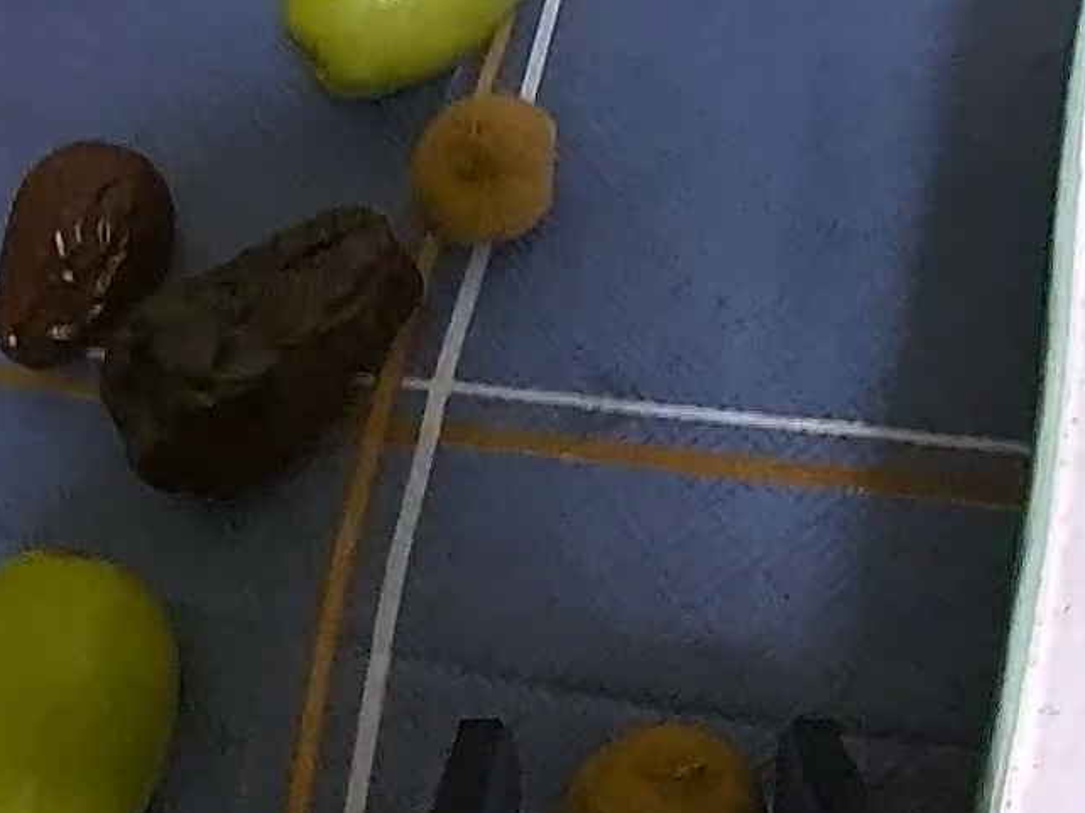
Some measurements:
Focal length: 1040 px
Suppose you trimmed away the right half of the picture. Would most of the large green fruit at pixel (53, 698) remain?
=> yes
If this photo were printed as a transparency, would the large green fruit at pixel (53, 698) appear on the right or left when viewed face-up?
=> left
